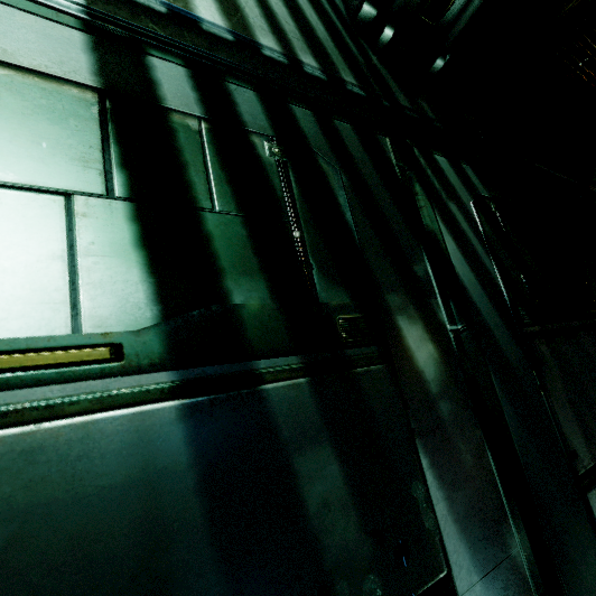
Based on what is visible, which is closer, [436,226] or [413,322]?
[413,322]

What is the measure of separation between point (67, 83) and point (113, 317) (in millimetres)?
643

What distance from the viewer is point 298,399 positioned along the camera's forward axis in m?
0.96

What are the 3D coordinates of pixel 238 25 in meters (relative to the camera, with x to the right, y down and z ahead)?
(-0.22, -1.03, 1.45)

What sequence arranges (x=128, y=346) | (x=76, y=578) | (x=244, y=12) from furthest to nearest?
(x=244, y=12), (x=128, y=346), (x=76, y=578)

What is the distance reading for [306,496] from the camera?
0.86 metres

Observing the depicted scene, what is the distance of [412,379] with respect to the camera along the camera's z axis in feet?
3.95

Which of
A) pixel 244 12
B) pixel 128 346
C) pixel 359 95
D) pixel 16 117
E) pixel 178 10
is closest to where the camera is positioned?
pixel 128 346

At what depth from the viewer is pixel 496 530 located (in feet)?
3.72

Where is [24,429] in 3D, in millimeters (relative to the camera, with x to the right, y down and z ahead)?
(-493, 241, 671)

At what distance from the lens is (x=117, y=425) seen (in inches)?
29.1

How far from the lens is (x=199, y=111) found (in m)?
1.18

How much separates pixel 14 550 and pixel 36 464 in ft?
0.43

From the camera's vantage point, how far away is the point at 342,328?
1124mm

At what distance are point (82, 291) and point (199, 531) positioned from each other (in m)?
0.57

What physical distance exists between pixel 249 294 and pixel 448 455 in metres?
0.86

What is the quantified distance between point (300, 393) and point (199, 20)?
52.6 inches

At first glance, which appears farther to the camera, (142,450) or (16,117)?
(16,117)

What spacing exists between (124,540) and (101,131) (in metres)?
0.96

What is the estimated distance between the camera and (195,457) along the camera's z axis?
0.78 m

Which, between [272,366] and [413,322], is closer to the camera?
[272,366]

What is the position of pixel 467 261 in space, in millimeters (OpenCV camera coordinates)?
(812, -170, 1667)

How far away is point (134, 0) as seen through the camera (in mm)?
1225
